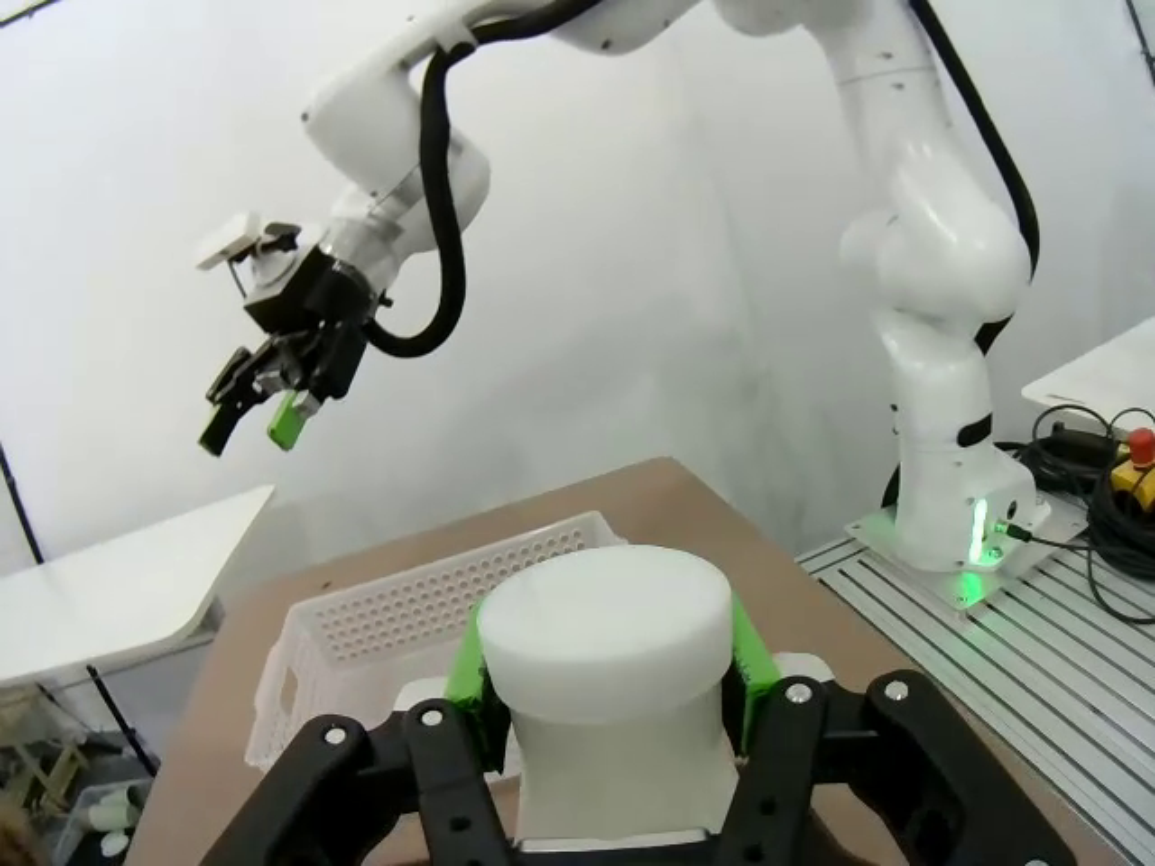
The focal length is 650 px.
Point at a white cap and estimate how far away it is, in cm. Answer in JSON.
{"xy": [600, 635], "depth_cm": 11.2}
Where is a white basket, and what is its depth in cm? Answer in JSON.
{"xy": [347, 650], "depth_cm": 53.6}
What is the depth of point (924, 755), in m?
0.084
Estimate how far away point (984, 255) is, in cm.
48.8
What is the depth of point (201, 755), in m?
0.448
